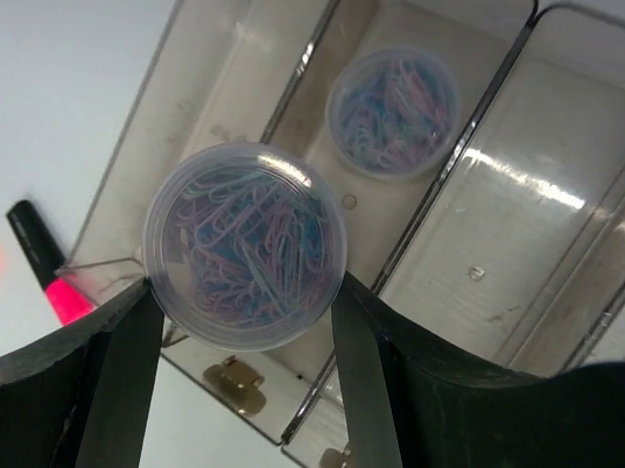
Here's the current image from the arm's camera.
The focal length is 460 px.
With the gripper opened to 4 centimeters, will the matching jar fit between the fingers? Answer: No
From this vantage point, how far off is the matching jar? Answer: Approx. 24.9 centimeters
